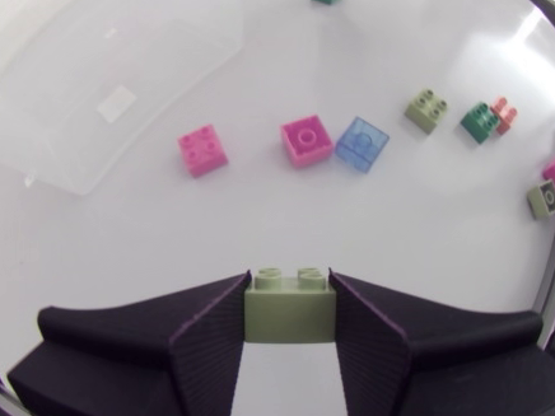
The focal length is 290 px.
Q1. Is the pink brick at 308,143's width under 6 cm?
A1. yes

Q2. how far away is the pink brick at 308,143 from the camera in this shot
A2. Estimated at 0.213 m.

